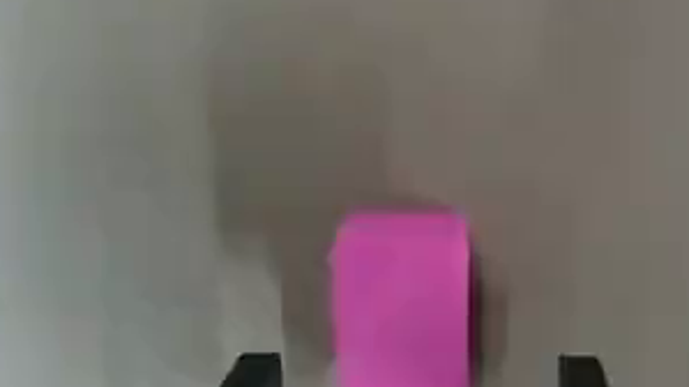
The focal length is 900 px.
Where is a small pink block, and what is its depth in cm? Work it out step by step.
Pixel: (402, 266)
Endpoints: (332, 310), (468, 310)
Size in pixels = 468 − 332 = 136 px
Real size ≈ 2.4 cm
Depth = focal length × real size / size in pixels = 900 × 2.4 / 136 = 15.9 cm
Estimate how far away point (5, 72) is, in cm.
16.1
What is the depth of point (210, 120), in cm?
16.3
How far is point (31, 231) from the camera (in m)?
0.167
